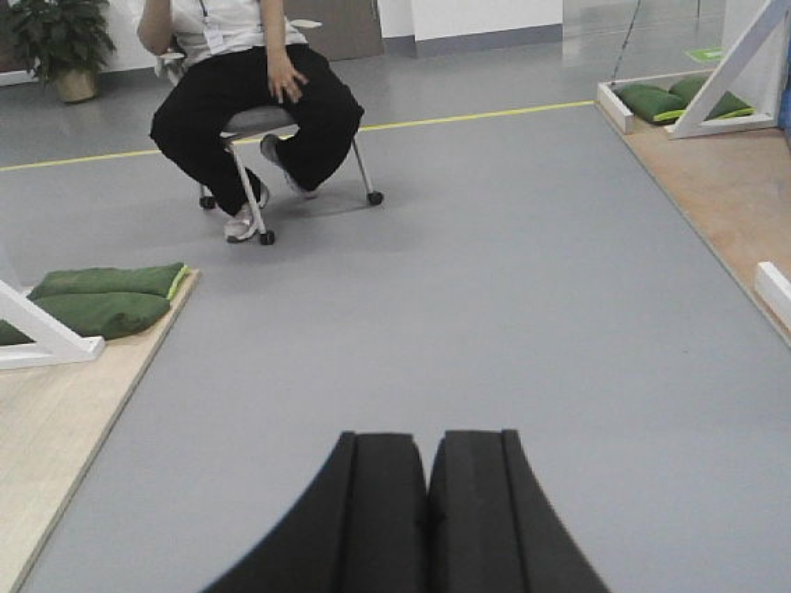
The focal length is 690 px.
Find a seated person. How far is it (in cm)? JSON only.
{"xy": [251, 82], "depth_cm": 213.4}
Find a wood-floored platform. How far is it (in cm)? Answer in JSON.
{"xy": [724, 210], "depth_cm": 214.2}
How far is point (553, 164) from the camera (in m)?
2.671
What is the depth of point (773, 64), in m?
2.615
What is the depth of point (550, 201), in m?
2.386
